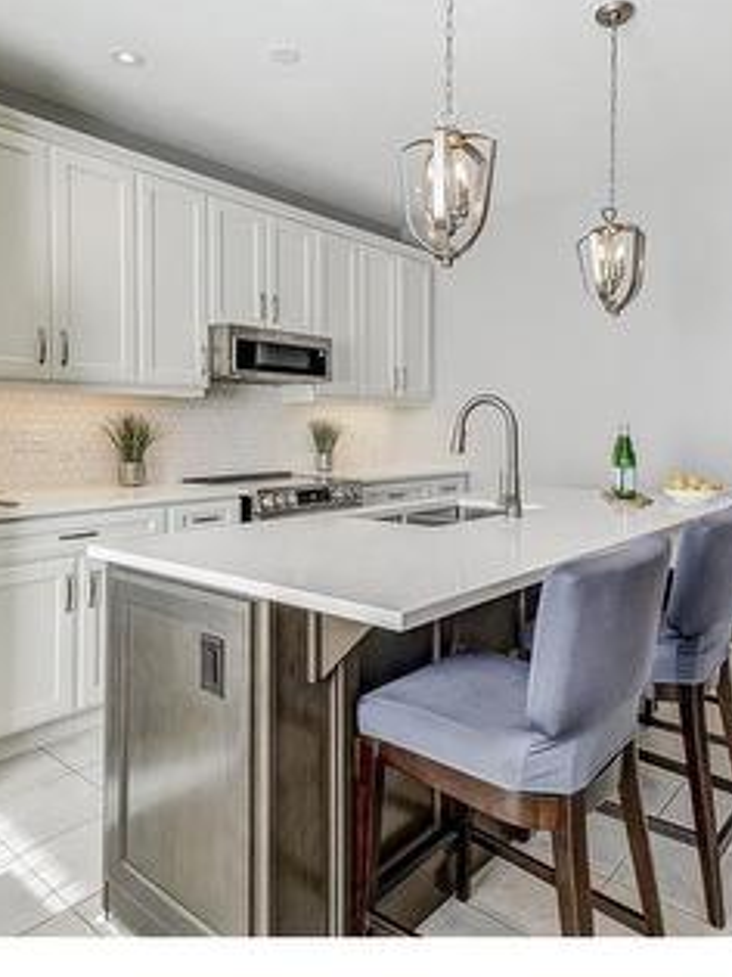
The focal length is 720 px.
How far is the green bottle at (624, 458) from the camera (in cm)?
293.0
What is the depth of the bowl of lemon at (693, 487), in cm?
287.5
